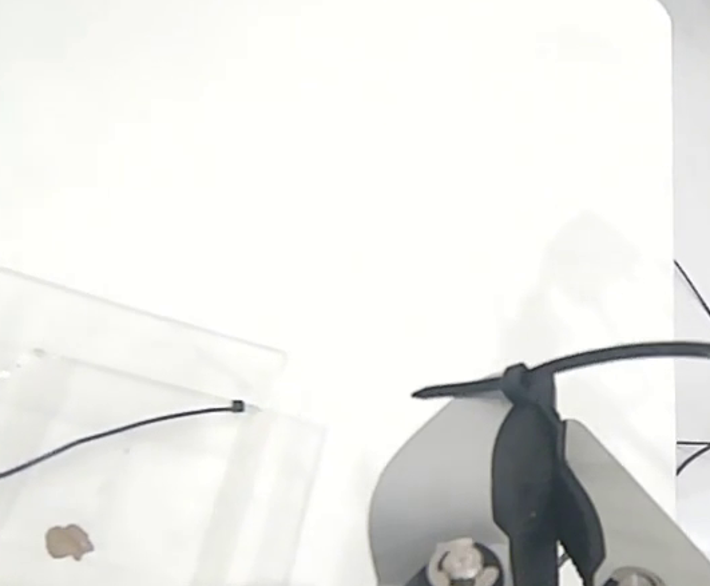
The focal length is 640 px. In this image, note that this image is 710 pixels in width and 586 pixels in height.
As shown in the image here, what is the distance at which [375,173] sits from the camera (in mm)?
356

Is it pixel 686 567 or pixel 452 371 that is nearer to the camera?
pixel 686 567

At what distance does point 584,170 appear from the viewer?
0.407m

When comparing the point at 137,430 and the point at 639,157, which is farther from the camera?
the point at 639,157

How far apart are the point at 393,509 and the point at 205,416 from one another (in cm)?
16.9

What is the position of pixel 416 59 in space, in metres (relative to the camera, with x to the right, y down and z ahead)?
(0.038, -0.138, 0.416)

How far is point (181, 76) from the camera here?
356 millimetres

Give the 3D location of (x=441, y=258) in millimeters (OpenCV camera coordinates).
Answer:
(44, -18, 336)

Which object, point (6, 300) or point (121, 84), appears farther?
point (121, 84)

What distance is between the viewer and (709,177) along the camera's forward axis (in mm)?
1537

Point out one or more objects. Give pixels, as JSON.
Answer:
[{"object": "clear tray", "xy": [122, 327]}]

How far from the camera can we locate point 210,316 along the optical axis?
28.7cm

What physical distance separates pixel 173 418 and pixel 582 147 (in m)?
0.302

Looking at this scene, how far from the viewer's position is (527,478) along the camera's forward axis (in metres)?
0.108

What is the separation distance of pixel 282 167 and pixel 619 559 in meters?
0.284

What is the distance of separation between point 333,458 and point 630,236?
24.1 cm

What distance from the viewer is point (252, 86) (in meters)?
0.367

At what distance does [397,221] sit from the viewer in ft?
1.124
